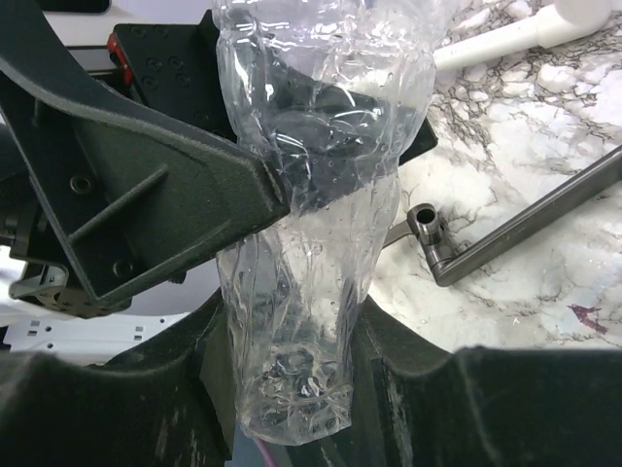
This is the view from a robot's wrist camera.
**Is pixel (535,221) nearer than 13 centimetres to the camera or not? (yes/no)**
No.

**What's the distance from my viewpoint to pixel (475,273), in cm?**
34.9 centimetres.

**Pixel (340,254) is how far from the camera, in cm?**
10.9 centimetres.

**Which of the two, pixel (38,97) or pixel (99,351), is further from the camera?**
Pixel (99,351).

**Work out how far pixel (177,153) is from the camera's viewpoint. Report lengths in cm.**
8.6 centimetres.

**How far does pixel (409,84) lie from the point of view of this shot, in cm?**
10.5 centimetres.

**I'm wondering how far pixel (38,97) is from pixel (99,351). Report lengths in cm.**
38.7 centimetres.

